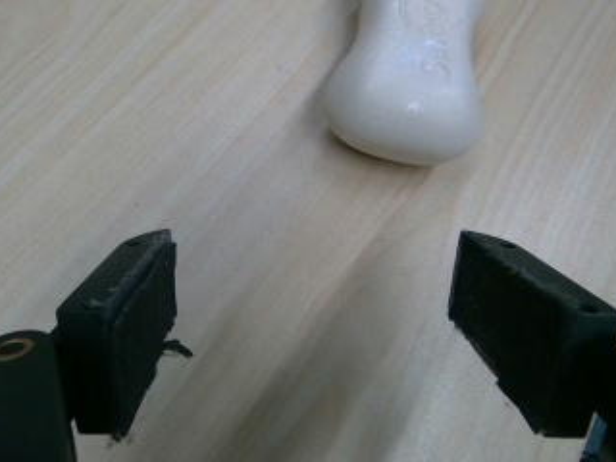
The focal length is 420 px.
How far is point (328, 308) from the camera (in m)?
0.133
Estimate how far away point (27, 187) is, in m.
0.143
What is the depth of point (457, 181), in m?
0.150
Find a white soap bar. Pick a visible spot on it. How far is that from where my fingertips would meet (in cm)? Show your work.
Where the fingertips would meet: pixel (313, 259), depth ≈ 11.4 cm
White soap bar: pixel (403, 106), depth ≈ 12.6 cm
Ahead = object depth - fingertip depth = 12.6 - 11.4 = 1.2 cm
Right of the fingertips ≈ 2.8 cm
Down from the fingertips ≈ -4.5 cm
Total distance = √(ahead² + right² + down²) = √(1.2² + 2.8² + (-4.5)²) = 5.4 cm
